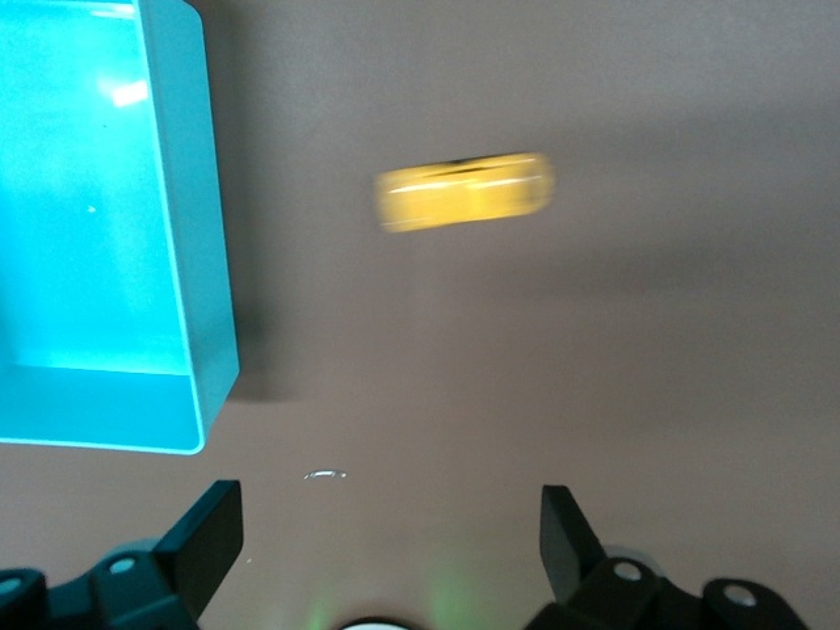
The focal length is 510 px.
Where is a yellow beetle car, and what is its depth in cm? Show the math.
Position in the image: (433, 196)
Endpoints: (379, 203), (553, 178)
Size in pixels = √((553 − 379)² + (203 − 178)²) = 176 px
True size ≈ 13.8 cm
Depth = focal length × true size ÷ size in pixels = 510 × 13.8 ÷ 176 = 40.0 cm
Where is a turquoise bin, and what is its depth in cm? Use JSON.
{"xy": [118, 340], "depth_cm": 46.7}
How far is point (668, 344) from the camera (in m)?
0.446
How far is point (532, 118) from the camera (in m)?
0.378
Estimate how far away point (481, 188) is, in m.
0.399
